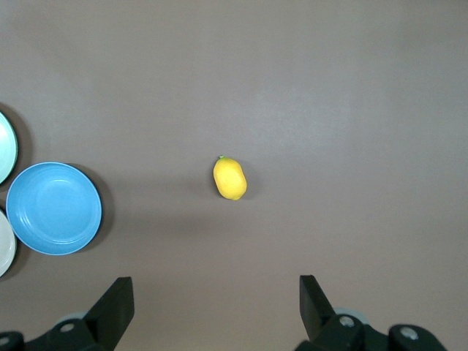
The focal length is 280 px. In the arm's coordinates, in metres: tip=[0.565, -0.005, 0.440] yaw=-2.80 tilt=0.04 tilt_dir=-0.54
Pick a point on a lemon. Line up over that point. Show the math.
Lemon: pixel (229, 178)
Spot straight below the gripper: (233, 190)
Error right in the image ≈ -0.005 m
Error up in the image ≈ 0.023 m
Image right, in the arm's axes = (cos(yaw), sin(yaw)) = (cos(-2.80), sin(-2.80)) = (-0.942, -0.335)
Image up, in the arm's axes = (-sin(yaw), cos(yaw)) = (0.335, -0.942)
Move = error right · image right + error up · image up = -0.005 · (-0.942, -0.335) + 0.023 · (0.335, -0.942) = (0.012, -0.020) m
New position = tip + move = (0.565, -0.005) + (0.012, -0.020) = (0.577, -0.025) m
Distance to move = √(0.012² + (-0.020)²) = 0.023 m
Lined up before the move (within 0.02 m)? 0.023 ≥ 0.02, so no
